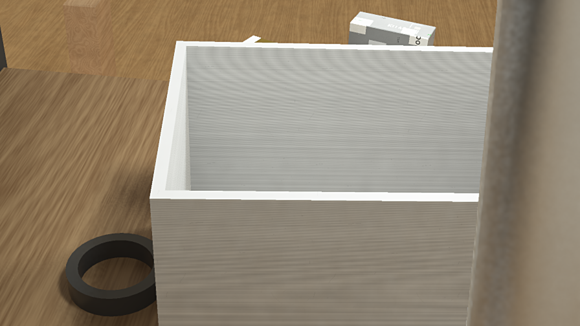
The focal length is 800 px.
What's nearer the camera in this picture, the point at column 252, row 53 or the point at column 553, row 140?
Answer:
The closer one is the point at column 553, row 140.
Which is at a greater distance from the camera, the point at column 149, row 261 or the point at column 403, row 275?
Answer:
It's the point at column 149, row 261.
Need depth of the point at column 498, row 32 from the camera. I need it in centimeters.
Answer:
Looks like 27.7 cm.
